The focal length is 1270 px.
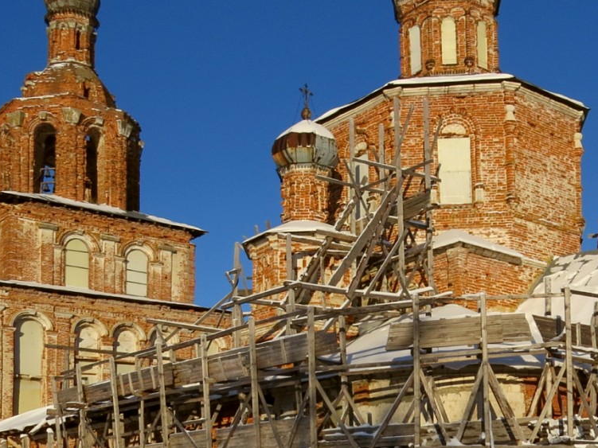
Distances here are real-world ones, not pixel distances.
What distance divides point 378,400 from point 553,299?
14.4 feet

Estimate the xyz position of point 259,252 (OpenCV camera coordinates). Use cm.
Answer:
(-84, 61, 2728)

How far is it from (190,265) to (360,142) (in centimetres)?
807

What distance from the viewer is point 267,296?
21.2 m

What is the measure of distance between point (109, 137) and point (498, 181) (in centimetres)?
1131

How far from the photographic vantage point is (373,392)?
1868cm

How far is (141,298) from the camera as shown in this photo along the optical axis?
30713 mm

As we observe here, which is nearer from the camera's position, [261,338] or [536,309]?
[536,309]

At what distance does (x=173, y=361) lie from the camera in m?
21.5

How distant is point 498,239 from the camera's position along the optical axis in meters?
23.3

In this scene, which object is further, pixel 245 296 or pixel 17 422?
pixel 17 422

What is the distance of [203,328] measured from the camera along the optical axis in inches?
906

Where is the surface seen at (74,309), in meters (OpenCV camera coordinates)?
(-5.22, 1.98, 29.59)

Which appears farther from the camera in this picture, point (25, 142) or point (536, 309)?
point (25, 142)

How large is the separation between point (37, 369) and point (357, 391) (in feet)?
39.8

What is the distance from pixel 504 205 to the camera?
77.1 ft

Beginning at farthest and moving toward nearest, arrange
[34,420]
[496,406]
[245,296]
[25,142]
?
[25,142] → [34,420] → [245,296] → [496,406]

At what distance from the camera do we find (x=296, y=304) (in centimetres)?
2120

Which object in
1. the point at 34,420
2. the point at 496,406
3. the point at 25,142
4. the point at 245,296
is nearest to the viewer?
the point at 496,406

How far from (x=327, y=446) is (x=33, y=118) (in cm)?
1571

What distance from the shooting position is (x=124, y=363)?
25215mm

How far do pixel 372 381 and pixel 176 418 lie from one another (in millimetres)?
3701

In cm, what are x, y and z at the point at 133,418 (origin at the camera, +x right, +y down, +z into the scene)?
(-295, 346, 2275)
